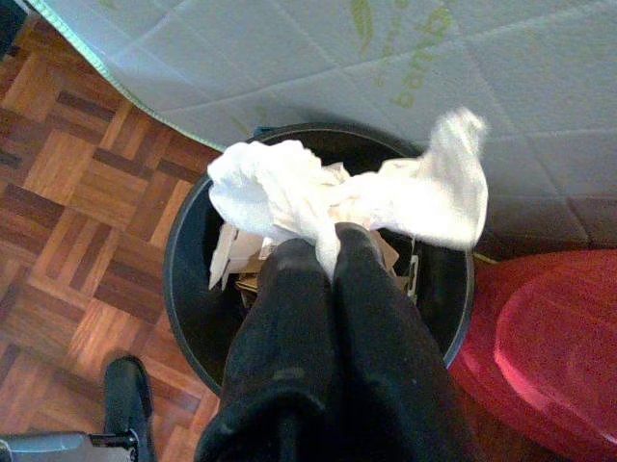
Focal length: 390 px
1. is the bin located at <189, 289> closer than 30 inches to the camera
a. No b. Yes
b. Yes
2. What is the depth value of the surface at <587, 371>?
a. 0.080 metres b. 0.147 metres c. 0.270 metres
c. 0.270 metres
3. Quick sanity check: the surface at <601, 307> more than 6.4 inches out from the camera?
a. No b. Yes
b. Yes
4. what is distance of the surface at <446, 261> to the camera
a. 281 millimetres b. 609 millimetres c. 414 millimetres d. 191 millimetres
c. 414 millimetres
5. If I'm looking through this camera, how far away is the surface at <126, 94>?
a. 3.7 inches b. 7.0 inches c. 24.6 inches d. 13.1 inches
c. 24.6 inches
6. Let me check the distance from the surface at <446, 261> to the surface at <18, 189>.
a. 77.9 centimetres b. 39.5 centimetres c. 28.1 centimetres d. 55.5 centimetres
a. 77.9 centimetres
